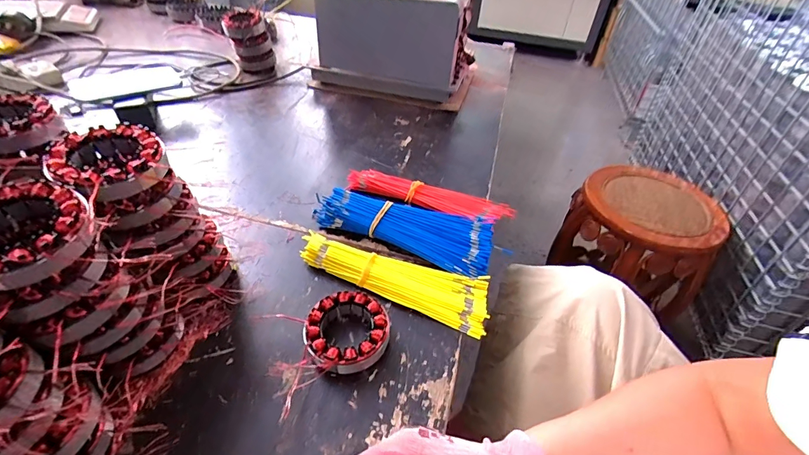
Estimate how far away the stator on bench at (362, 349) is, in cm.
42.7
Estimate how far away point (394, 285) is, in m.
0.49
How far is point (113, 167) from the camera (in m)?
0.34
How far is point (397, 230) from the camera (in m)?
0.54
